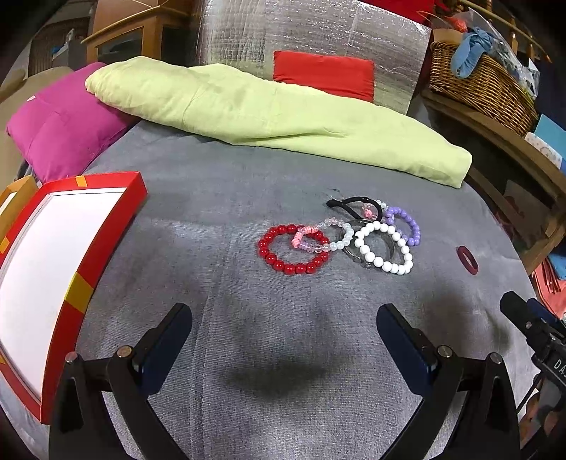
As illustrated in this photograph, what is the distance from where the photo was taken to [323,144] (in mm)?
355

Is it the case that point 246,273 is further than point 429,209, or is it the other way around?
point 429,209

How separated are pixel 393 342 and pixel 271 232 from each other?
0.487 feet

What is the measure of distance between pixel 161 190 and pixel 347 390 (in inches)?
11.35

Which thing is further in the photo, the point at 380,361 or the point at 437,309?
the point at 437,309

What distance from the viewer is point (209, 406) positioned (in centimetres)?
10.2

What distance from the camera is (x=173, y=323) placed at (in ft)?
0.28

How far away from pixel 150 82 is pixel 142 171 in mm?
184

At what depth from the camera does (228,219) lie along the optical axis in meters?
0.22

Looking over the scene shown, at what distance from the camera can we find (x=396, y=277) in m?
0.19

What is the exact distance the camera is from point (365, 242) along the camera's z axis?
22.0cm

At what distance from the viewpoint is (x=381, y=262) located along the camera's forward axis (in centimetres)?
18.6

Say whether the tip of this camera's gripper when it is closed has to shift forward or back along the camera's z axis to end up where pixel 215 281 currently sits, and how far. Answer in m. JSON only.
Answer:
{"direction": "forward", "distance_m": 0.039}

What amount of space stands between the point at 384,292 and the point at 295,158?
0.25 meters

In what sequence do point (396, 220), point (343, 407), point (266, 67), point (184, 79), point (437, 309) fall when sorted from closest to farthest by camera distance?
point (343, 407), point (437, 309), point (396, 220), point (184, 79), point (266, 67)

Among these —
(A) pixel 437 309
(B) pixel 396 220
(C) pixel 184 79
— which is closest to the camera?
(A) pixel 437 309

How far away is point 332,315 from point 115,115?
52.7cm

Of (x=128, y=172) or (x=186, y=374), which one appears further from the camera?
(x=128, y=172)

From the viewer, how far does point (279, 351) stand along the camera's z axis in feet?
0.44

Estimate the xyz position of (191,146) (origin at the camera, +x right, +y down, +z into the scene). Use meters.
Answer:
(-0.160, -0.169, 0.330)

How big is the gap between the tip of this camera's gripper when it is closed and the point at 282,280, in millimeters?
48

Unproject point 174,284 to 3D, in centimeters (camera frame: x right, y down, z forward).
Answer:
(-8.9, 3.4, 16.1)

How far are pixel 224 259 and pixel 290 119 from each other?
28.3cm

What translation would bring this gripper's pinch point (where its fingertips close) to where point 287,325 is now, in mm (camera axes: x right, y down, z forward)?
(4, 25, 20)

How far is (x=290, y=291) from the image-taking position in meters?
0.17

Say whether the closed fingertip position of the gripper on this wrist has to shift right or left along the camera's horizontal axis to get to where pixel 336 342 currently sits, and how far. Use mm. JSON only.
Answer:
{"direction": "right", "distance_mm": 40}

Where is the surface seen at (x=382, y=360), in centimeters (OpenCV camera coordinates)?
(7.6, 8.9, 13.5)
